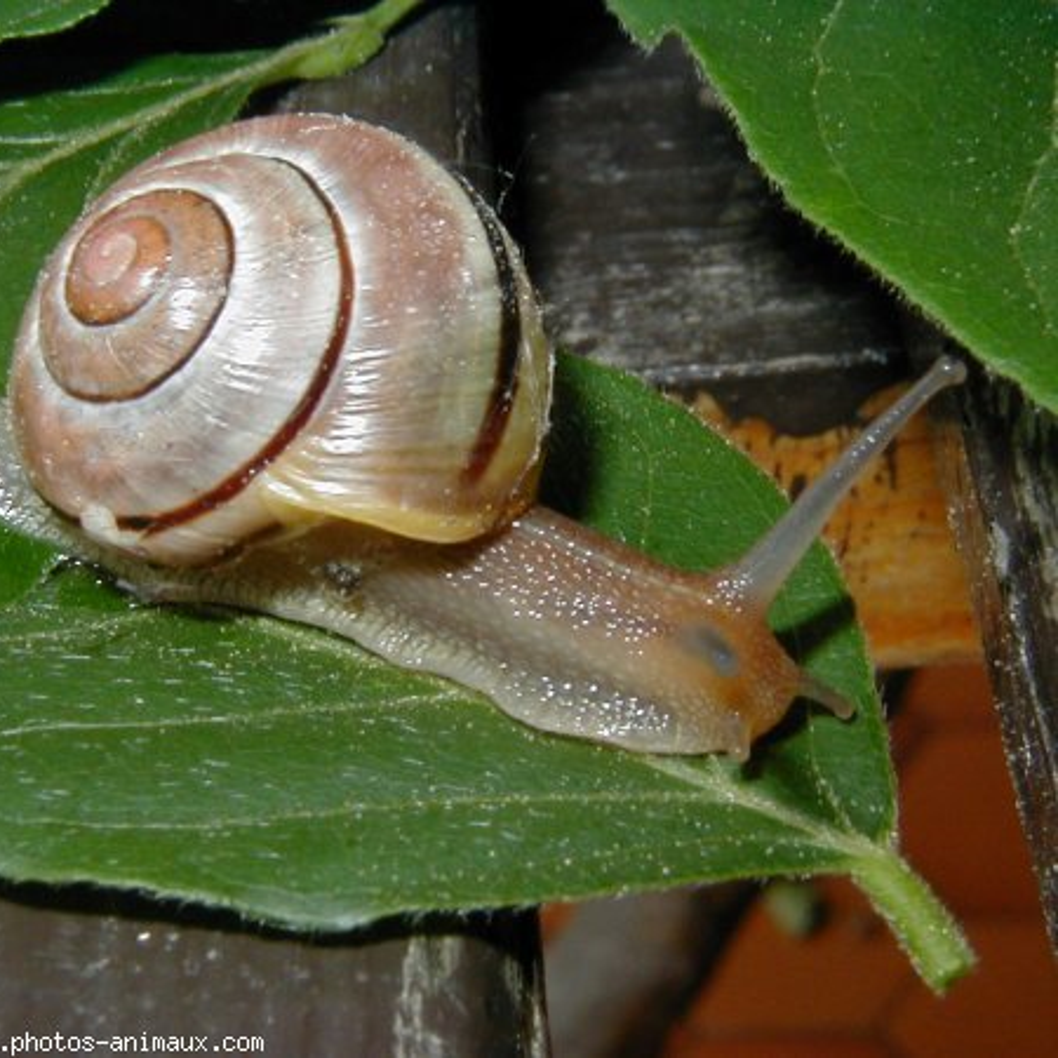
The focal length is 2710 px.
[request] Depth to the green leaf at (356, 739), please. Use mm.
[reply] approximately 104 millimeters
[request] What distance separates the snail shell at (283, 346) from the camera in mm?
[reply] approximately 113 millimeters
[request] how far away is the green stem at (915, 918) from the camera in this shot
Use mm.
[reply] approximately 103 millimeters
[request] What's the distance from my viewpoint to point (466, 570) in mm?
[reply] approximately 119 millimeters
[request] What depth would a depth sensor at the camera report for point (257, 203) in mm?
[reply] approximately 113 millimeters
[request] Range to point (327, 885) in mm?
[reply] approximately 97 millimeters
